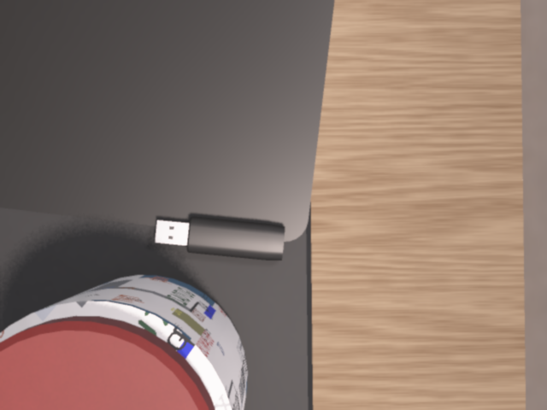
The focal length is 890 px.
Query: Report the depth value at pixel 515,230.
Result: 1191 millimetres
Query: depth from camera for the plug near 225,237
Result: 322 millimetres
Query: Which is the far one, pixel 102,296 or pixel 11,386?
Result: pixel 102,296
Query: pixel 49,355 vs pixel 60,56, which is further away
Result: pixel 60,56
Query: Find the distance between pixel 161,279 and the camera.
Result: 316 millimetres
